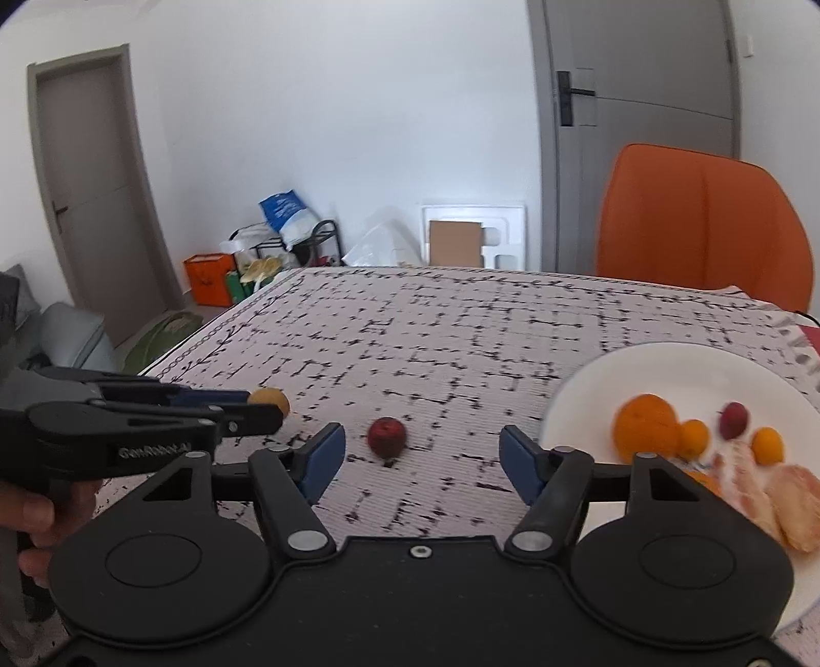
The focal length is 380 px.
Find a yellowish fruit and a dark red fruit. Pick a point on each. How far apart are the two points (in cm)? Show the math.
Yellowish fruit: at (693, 443), depth ≈ 17.3 cm
Dark red fruit: at (385, 434), depth ≈ 22.5 cm
Gap in the image plane ≈ 17.8 cm
Depth gap = 22.5 - 17.3 = 5.2 cm
Distance = √(gap in the image plane² + depth gap²) = √(17.8² + 5.2²) = 18.5 cm
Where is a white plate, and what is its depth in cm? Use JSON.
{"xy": [698, 378], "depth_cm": 21.4}
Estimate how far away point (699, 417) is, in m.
0.203
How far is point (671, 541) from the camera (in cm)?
4.8
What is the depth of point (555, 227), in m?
1.520
